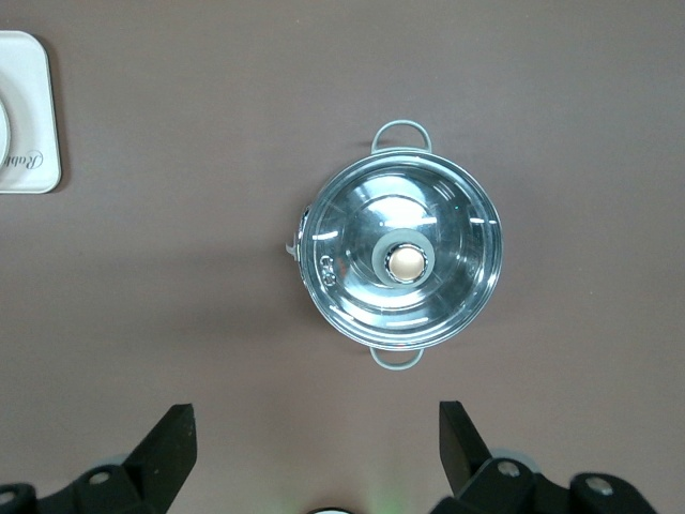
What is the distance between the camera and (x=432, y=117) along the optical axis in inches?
23.36

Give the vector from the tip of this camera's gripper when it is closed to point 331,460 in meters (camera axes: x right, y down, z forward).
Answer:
(-0.013, 0.280, 0.528)

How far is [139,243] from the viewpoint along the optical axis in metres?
0.629

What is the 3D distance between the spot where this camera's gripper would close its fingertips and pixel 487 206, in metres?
0.391

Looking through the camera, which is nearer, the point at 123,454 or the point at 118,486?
the point at 118,486

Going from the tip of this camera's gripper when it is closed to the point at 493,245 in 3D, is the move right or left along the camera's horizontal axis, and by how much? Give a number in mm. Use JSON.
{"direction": "right", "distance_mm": 193}

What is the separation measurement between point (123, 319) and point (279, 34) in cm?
49.0

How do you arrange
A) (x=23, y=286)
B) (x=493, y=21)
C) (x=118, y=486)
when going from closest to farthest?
(x=118, y=486), (x=493, y=21), (x=23, y=286)

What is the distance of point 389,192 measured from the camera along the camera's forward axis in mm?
582

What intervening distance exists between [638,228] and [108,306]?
823mm

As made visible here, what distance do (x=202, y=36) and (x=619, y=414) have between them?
0.868m

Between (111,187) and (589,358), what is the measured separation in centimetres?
78.5

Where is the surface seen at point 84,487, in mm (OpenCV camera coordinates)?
(-63, 55, 99)

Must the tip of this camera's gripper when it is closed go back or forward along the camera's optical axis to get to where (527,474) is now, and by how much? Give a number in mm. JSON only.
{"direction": "back", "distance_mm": 62}

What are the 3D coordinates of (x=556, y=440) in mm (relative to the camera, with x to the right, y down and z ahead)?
(350, 302, 682)

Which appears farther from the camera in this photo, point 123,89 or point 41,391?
point 41,391

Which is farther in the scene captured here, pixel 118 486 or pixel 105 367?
pixel 105 367

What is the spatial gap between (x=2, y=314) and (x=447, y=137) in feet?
2.432

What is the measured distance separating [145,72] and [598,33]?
641 millimetres

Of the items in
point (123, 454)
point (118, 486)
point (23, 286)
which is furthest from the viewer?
point (123, 454)

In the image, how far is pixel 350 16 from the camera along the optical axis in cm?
57.1

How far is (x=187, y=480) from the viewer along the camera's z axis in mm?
699

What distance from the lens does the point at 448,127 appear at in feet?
1.955

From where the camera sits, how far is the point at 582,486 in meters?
0.095

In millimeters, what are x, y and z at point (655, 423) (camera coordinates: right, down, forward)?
(510, 271, 675)

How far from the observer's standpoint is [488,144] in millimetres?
599

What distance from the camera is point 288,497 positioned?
0.705m
